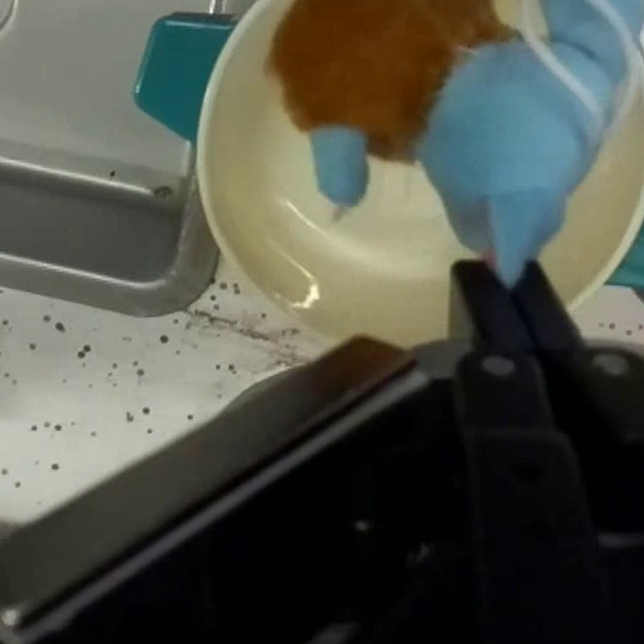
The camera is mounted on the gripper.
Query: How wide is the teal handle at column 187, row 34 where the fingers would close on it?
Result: 0.8 inches
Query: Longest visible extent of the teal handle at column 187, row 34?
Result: 1.2 inches
